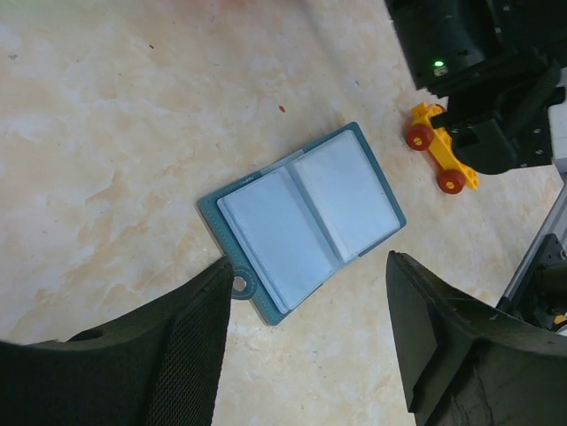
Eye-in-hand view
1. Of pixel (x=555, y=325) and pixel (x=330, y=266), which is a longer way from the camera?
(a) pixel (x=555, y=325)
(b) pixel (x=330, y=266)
a
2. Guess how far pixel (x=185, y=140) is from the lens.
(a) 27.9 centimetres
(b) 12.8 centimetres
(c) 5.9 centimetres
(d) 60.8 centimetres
a
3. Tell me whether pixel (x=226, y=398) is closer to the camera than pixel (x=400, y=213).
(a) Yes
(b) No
a
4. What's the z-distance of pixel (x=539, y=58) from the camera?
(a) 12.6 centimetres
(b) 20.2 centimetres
b
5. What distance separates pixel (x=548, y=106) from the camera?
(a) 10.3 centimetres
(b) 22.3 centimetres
b
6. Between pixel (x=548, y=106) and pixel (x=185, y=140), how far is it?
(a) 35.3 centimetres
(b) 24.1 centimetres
b
